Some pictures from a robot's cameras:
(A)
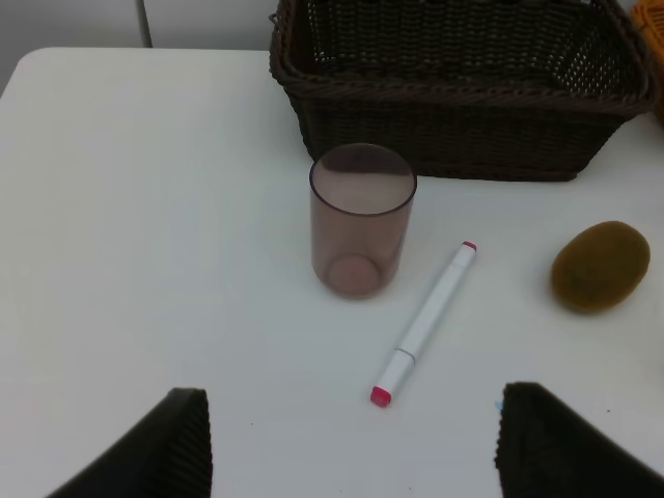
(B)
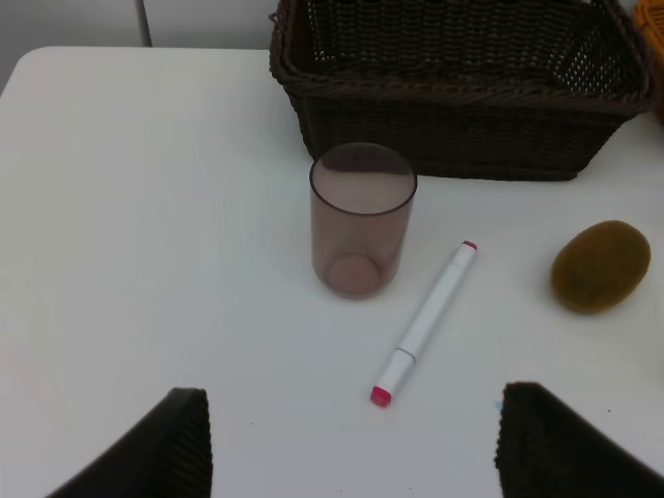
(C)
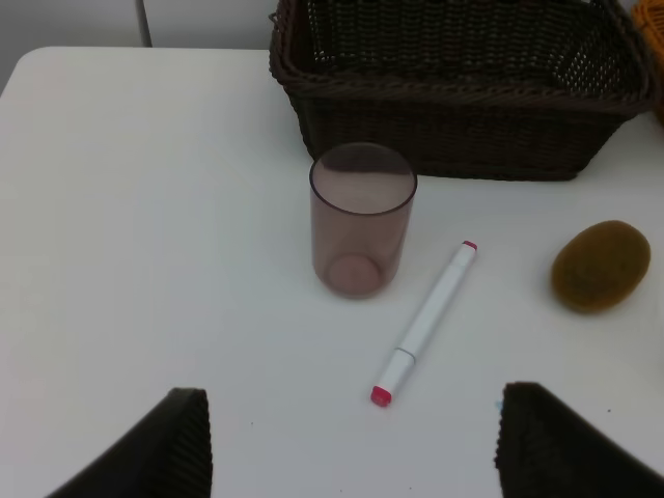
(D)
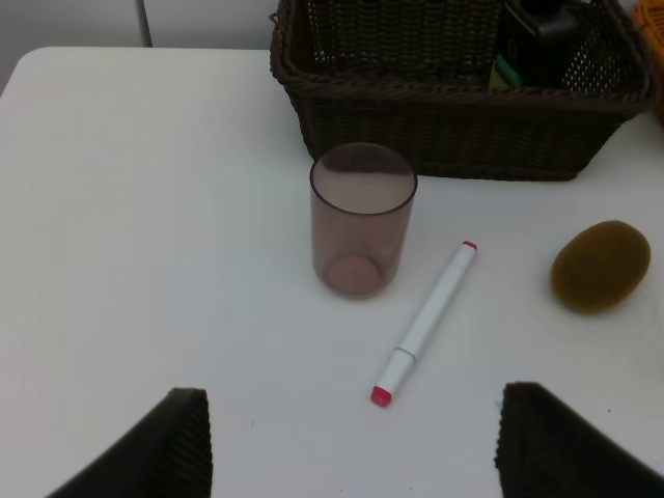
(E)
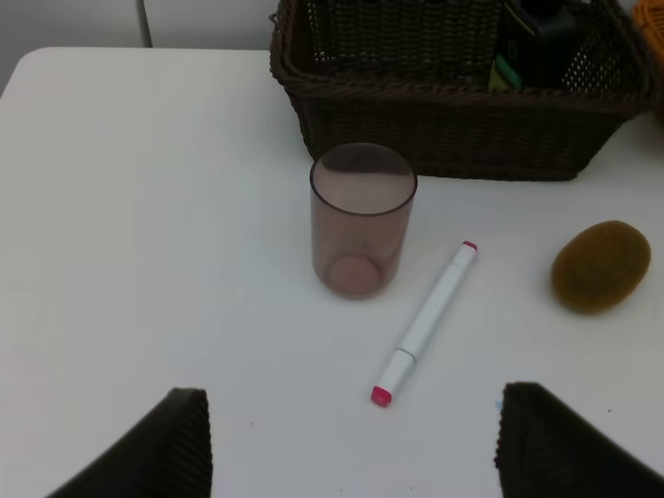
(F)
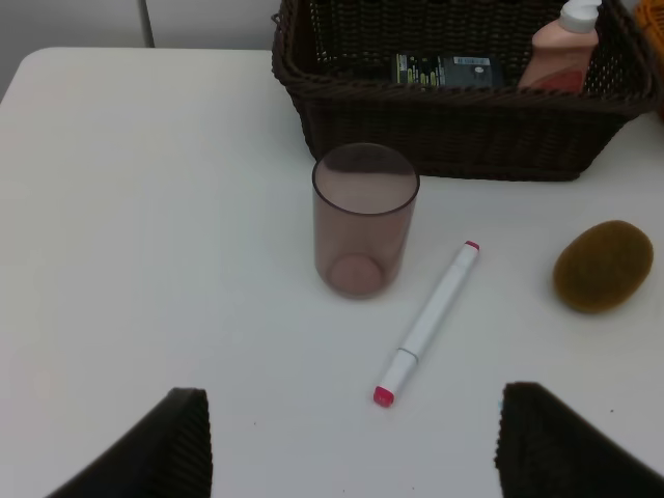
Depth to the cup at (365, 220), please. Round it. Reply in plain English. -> The cup at (365, 220) has a depth from the camera of 38 cm.
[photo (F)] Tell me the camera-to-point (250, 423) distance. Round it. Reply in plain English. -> Point (250, 423) has a depth from the camera of 39 cm.
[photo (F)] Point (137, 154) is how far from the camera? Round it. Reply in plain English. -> Measured from the camera, point (137, 154) is 55 cm away.
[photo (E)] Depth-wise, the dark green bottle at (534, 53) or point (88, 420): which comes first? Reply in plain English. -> Weighing the dark green bottle at (534, 53) against point (88, 420) for camera distance, the nearer is point (88, 420).
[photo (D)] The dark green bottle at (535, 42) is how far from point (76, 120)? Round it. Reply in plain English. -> Between point (76, 120) and the dark green bottle at (535, 42), the distance is 43 cm.
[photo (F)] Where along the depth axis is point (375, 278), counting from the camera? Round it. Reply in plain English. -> Point (375, 278) lies at roughly 44 cm from the camera.
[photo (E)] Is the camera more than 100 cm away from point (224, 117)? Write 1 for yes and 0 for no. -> 0
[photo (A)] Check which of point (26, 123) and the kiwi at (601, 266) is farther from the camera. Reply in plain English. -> Given point (26, 123) and the kiwi at (601, 266), the farther one from the lens is point (26, 123).
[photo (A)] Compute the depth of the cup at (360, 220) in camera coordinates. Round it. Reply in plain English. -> In camera coordinates, the cup at (360, 220) has a depth of 40 cm.
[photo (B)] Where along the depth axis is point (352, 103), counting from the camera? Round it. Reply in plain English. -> Along the camera's viewing axis, point (352, 103) is 49 cm out.
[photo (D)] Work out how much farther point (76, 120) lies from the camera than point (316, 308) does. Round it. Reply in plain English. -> Seen from the camera, point (76, 120) lies further off than point (316, 308) by about 13 cm.
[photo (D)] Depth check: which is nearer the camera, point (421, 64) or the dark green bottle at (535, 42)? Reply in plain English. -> Of point (421, 64) and the dark green bottle at (535, 42), the lower depth value goes to the dark green bottle at (535, 42).
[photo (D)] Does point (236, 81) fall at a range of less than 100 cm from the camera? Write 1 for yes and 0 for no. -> 1
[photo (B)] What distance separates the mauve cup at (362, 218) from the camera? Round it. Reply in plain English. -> The z-distance from the camera to the mauve cup at (362, 218) is 39 cm.
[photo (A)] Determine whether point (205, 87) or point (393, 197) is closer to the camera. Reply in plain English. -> Of point (205, 87) and point (393, 197), the shallower in depth is point (393, 197).
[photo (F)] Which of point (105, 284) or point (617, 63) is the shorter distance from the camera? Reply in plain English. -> Checking point (105, 284) against point (617, 63), the one with less depth is point (105, 284).
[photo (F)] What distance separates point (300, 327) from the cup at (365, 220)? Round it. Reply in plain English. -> Point (300, 327) and the cup at (365, 220) sit about 10 cm from each other.
